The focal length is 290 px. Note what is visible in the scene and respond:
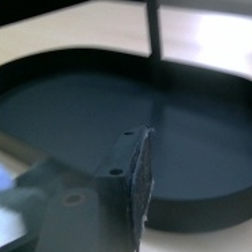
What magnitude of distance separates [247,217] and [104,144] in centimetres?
12.5

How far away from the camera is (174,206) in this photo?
0.15m

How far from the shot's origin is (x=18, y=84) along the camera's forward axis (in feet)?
1.15

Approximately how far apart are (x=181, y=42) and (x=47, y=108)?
0.23 meters

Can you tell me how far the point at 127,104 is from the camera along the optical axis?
0.29 metres

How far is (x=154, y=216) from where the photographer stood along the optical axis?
163 millimetres

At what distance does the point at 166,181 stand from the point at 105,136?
75 mm

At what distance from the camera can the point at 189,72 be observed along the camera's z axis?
0.908 feet

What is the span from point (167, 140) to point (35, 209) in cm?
12.3

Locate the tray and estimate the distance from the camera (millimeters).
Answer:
[104,103], 299 millimeters

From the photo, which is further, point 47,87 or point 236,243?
point 47,87

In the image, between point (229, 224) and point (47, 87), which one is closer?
point (229, 224)

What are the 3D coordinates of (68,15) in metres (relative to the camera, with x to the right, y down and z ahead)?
(-0.111, -0.219, 0.618)

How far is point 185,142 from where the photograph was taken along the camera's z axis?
0.23 metres

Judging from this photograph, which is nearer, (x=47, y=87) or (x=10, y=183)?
(x=10, y=183)

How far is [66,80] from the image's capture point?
1.165 feet

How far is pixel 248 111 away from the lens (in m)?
0.24

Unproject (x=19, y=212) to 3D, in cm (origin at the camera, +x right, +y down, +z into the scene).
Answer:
(-4.3, 3.6, 13.2)
